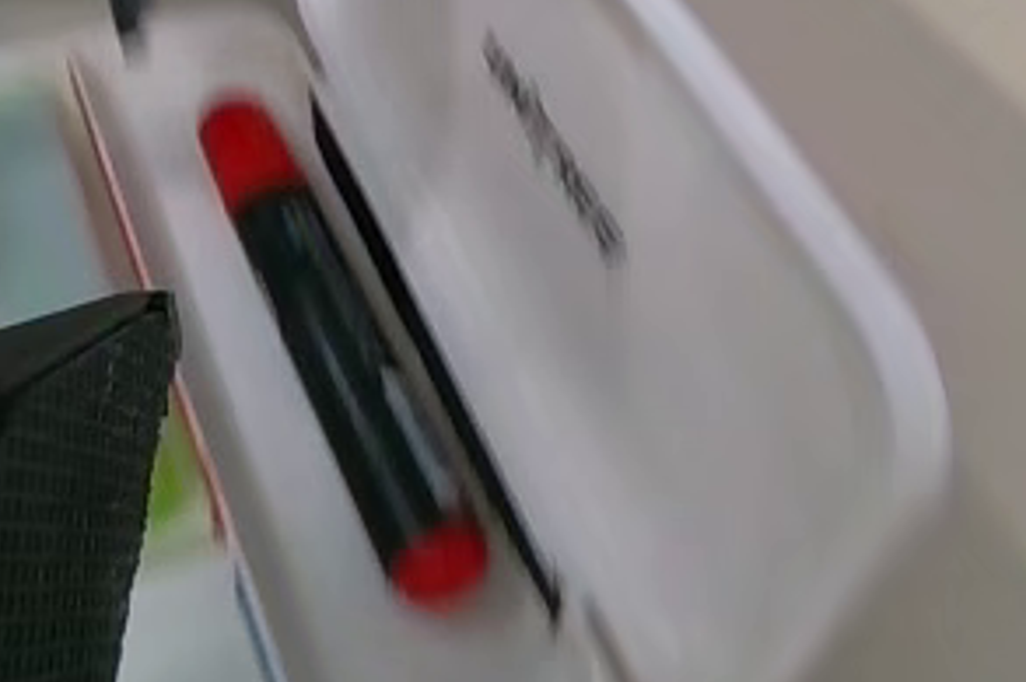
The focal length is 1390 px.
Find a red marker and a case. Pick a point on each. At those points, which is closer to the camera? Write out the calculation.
Red marker: pixel (400, 484), depth ~ 24.1 cm
Case: pixel (695, 379), depth ~ 19.7 cm
Depths: 19.7 < 24.1
Closer: case
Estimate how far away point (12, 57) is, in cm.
30.3
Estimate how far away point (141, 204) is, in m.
0.292
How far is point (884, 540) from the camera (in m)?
0.163
